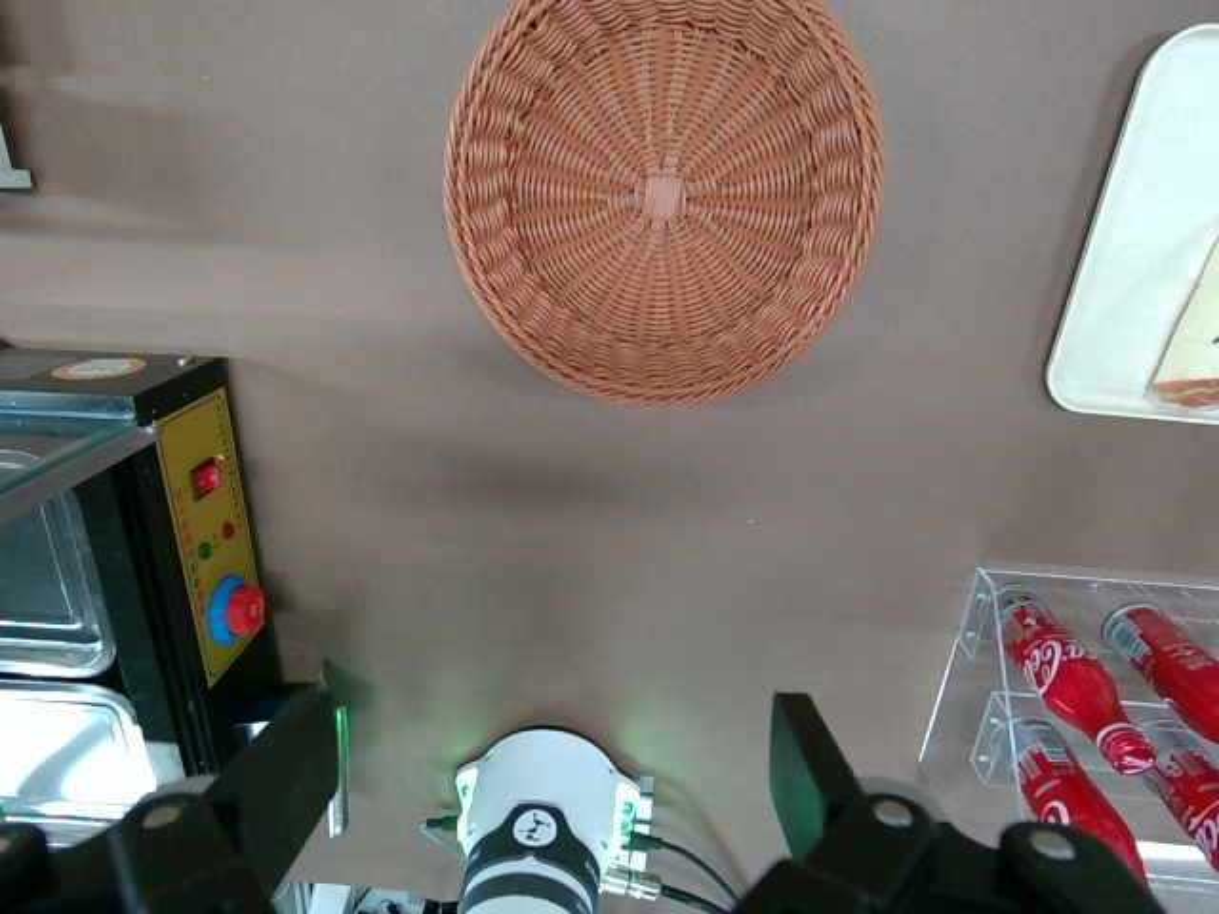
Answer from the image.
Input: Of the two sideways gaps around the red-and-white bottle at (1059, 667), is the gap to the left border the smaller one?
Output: no
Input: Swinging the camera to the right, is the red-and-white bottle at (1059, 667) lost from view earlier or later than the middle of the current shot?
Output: later
